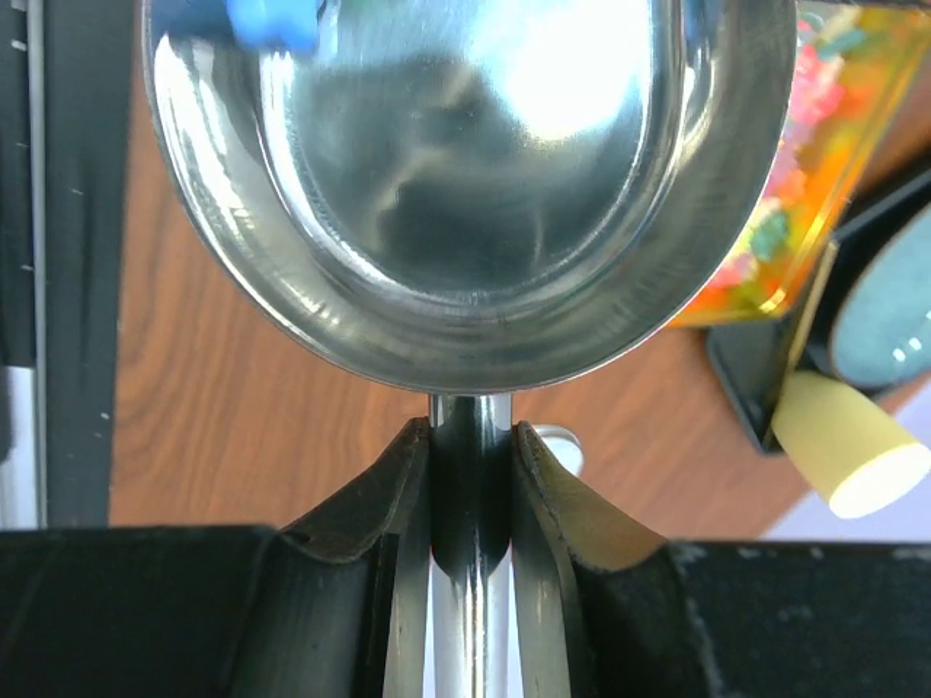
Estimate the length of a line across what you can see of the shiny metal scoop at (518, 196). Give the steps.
Physical size ≈ 10.9 cm
Edges: (182, 196), (758, 196)
Apparent size = 758 − 182 = 576 px
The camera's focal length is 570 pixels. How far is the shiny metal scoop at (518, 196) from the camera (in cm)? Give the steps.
Depth = focal length × physical size / apparent size = 570 × 10.9 / 576 = 10.8 cm
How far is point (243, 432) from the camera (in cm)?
36.7
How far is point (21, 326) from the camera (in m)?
0.280
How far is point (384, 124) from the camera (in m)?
0.115
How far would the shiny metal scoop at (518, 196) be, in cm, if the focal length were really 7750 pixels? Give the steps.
Depth = focal length × physical size / apparent size = 7750 × 10.9 / 576 = 146.7 cm
